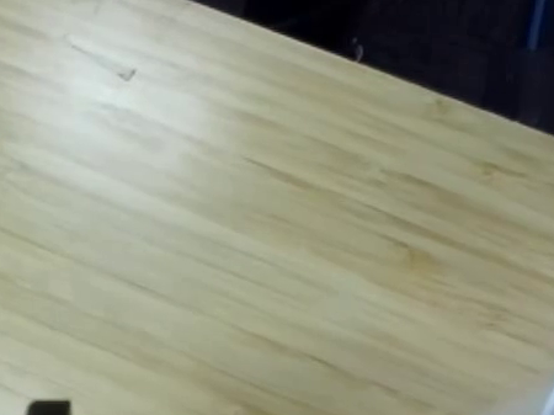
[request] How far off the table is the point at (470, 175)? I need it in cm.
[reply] 0.0 cm
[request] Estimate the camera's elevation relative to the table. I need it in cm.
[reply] 23.5 cm
